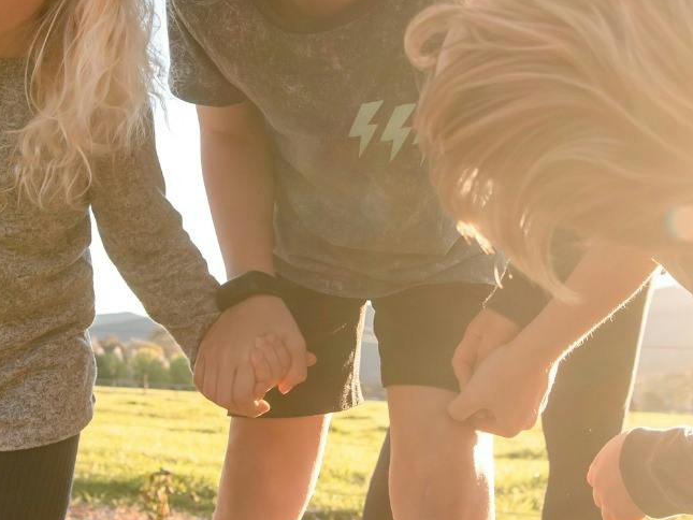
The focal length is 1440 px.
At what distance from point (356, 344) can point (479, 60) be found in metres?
0.93

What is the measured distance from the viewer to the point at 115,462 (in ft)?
28.7

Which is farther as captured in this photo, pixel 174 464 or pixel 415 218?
pixel 174 464

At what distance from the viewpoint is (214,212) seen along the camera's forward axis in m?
2.86

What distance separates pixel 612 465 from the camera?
242 cm

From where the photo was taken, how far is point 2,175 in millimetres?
2545

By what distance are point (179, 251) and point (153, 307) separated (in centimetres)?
12

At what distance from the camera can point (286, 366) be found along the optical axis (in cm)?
255

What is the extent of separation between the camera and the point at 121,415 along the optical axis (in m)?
14.0

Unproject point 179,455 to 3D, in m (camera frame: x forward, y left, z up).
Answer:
(9.62, 1.11, -1.30)

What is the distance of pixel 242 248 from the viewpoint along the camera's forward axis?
2.82 metres

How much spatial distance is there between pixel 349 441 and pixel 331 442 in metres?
0.25

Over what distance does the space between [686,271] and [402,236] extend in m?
0.62

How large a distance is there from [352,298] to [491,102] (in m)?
0.81

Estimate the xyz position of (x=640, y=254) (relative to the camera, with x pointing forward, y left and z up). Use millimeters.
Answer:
(2408, -477, 12)

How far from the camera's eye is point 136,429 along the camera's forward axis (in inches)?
477

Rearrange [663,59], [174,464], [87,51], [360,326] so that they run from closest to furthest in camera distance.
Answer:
1. [663,59]
2. [87,51]
3. [360,326]
4. [174,464]

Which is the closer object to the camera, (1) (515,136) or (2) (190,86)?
(1) (515,136)

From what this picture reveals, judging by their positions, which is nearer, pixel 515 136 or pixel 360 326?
pixel 515 136

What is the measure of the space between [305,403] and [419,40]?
81cm

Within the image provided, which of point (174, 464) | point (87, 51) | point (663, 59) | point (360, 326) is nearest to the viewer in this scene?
point (663, 59)

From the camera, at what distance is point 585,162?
206 centimetres

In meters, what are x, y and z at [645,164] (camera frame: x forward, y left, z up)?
(2.06, -0.42, 0.13)
